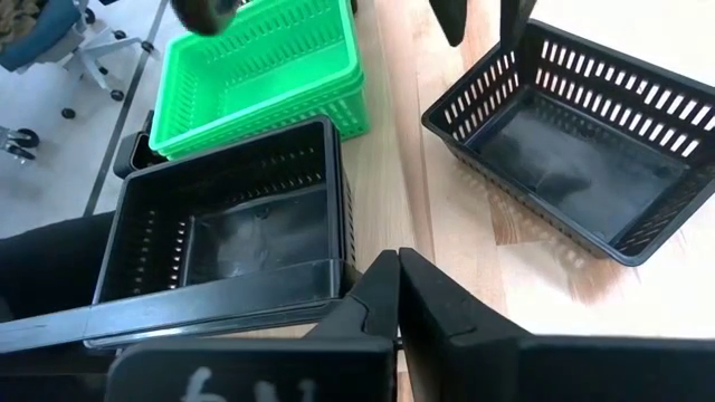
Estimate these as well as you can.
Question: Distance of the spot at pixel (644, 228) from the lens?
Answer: Approximately 0.213 m.

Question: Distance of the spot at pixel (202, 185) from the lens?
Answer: Approximately 0.254 m.

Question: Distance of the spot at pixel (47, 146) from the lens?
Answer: Approximately 2.239 m.

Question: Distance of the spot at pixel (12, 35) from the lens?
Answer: Approximately 1.844 m.

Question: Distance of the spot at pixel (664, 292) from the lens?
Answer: Approximately 0.211 m.

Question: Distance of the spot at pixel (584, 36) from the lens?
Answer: Approximately 0.302 m.

